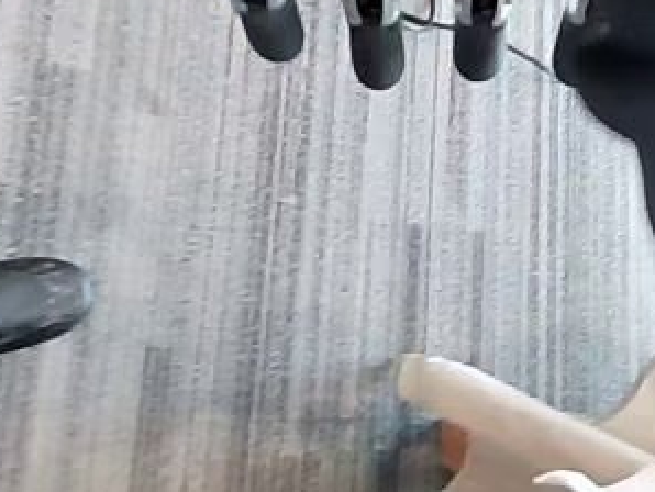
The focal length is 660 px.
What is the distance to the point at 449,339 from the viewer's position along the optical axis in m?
0.65

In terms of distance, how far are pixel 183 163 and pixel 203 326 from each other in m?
0.14

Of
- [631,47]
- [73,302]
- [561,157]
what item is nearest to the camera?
[631,47]

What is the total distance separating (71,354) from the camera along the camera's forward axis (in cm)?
57.6

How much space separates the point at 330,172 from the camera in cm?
62.8

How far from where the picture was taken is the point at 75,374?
0.58 metres

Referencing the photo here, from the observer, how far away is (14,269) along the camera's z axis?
21.73 inches

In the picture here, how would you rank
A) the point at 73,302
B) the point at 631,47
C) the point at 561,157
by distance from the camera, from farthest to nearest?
the point at 561,157, the point at 73,302, the point at 631,47

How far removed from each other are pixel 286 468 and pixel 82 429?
0.544 feet

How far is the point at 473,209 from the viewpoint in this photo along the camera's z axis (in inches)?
26.21

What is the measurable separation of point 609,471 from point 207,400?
0.34 m

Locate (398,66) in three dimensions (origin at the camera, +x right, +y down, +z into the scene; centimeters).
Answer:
(2.1, -5.4, 19.6)

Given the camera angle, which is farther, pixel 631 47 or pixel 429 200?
pixel 429 200

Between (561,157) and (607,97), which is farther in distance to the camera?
(561,157)

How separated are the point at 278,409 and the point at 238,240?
151mm

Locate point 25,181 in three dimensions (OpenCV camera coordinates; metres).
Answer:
(-0.232, -0.054, 0.568)

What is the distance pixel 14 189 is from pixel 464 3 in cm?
49.1

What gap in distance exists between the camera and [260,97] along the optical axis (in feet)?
2.00

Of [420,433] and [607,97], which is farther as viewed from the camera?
[420,433]

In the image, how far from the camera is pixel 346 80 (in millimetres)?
631

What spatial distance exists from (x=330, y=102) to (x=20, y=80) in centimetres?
25.0

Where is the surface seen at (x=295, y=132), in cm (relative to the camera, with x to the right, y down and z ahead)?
(-2.8, -10.5, 61.8)

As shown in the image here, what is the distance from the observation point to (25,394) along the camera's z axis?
0.57 meters
